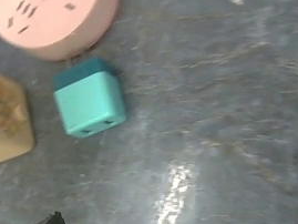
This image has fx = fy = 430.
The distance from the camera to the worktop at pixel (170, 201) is 0.296 metres.
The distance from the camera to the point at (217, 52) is 0.306 metres.
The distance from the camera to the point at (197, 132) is 0.300 metres.
